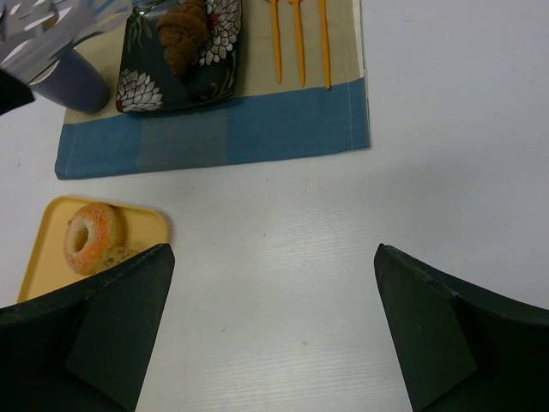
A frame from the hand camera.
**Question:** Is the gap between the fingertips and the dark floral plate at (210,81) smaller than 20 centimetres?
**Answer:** no

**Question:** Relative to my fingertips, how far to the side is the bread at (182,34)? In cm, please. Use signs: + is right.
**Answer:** -12.5

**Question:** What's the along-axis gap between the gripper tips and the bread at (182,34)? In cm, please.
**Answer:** 39.5

